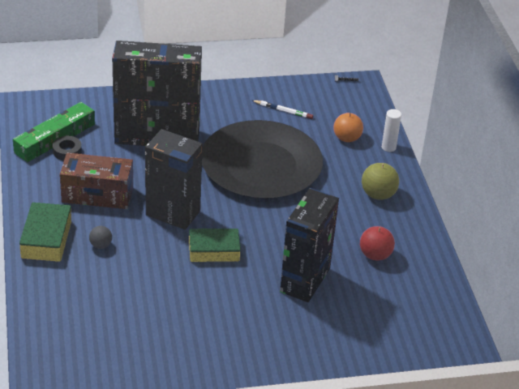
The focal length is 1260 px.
What depth does the camera see the plate at (262, 159) at in feet? Number only.
8.4

How far back from the lens is the pencil at (285, 109) in feet? Number only.
8.8

How far away does the cylinder at (391, 130) sit from the point where this was shot in feet? Number only.
8.4

Guess how far the sponge at (45, 232) is from the lens. (Unit: feet) Number only.
7.6

Please report the distance between the lens and point (220, 216). (Unit: feet) Number only.
8.0

Please tell me the depth of point (27, 106) as seen from the camera. (Unit: feet) Number only.
8.7

